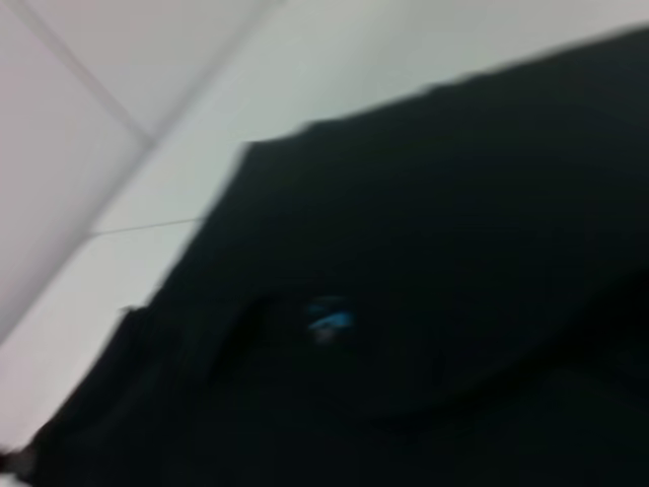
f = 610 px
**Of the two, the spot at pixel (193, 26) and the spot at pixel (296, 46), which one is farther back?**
the spot at pixel (193, 26)

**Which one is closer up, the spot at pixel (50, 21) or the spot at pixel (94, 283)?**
the spot at pixel (94, 283)

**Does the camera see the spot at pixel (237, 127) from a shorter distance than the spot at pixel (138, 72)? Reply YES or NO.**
YES

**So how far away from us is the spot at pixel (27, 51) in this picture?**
89.2 centimeters

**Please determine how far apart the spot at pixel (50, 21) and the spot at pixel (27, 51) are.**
5.9 centimeters

